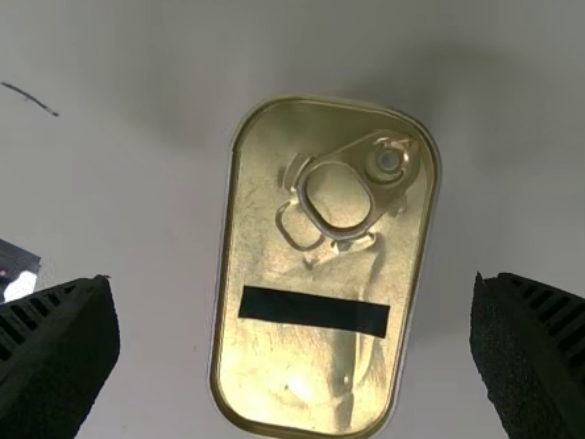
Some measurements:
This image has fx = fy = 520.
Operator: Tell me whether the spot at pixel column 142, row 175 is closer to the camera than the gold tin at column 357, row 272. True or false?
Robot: False.
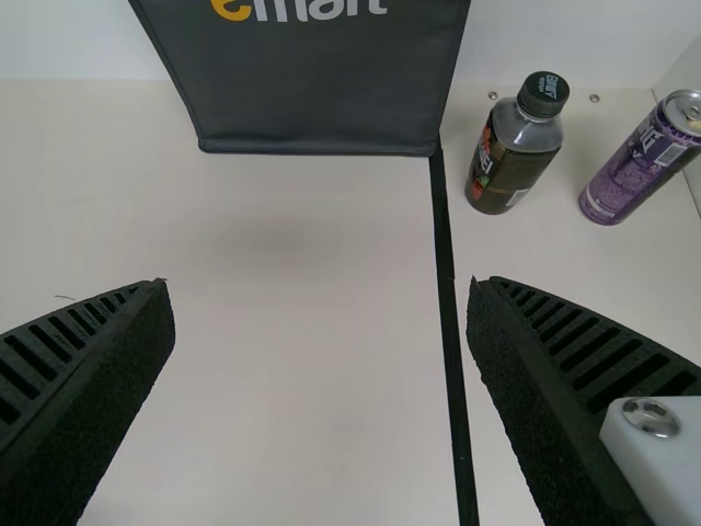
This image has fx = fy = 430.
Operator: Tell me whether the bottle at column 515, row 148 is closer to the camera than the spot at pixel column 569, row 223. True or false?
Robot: True.
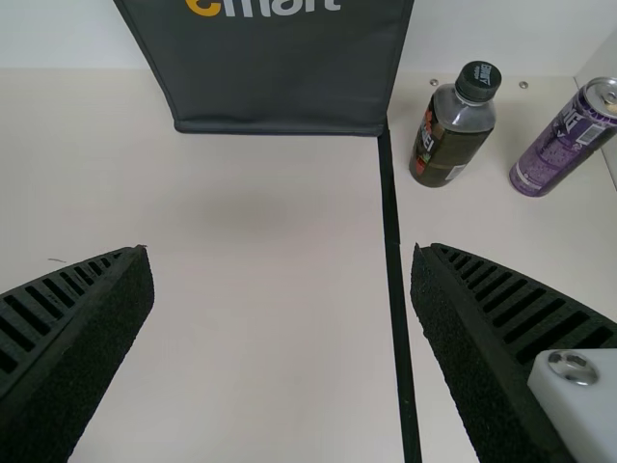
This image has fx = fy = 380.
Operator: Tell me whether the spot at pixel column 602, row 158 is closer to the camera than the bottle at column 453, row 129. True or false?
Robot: False.
